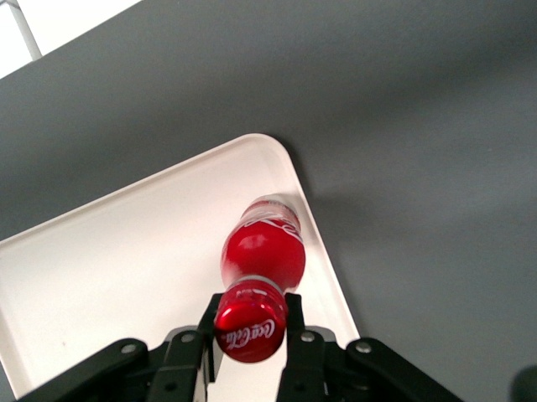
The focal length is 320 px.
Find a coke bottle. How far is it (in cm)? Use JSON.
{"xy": [263, 255], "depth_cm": 16.5}
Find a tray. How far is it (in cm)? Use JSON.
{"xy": [122, 267], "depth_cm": 32.4}
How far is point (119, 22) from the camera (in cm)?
30.6
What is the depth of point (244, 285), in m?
0.127
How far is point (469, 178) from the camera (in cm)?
27.8
